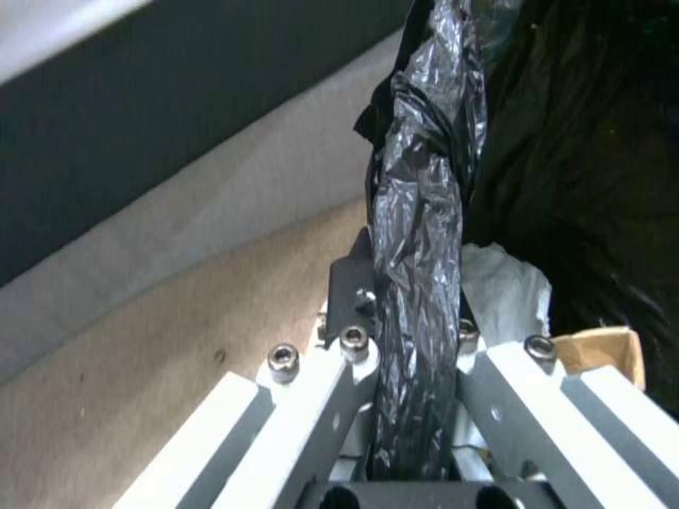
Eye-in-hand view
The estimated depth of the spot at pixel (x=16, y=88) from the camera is 250 mm.
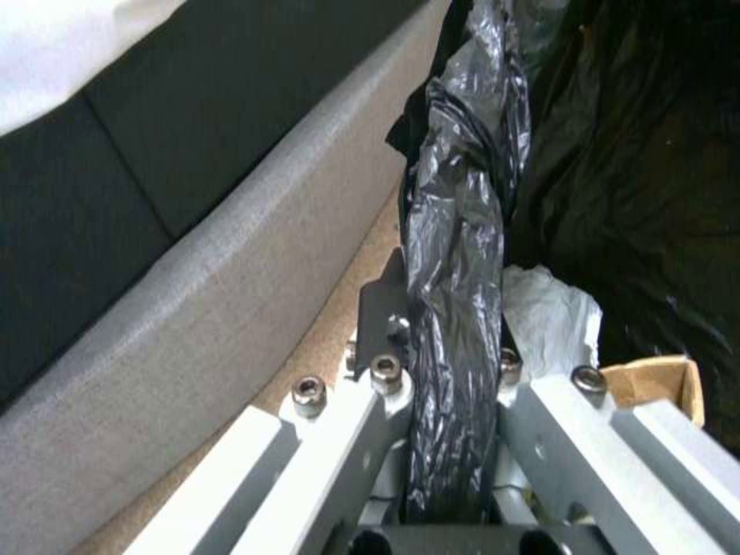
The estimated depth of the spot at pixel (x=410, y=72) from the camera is 531 mm.
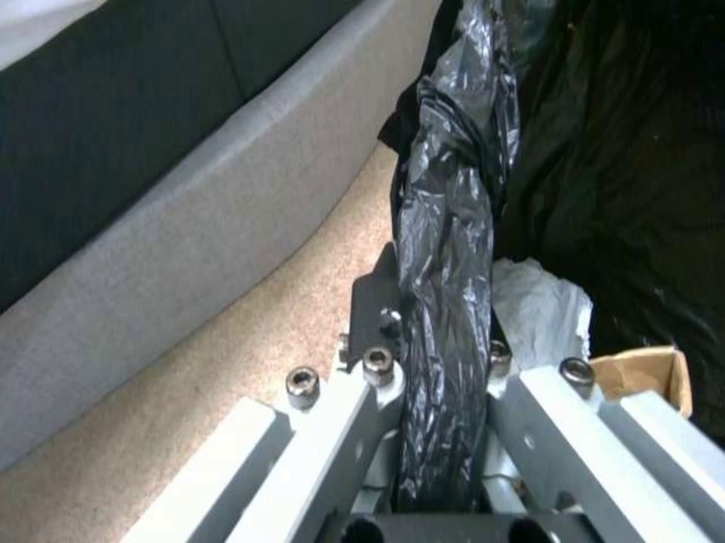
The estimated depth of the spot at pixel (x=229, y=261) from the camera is 484 mm.
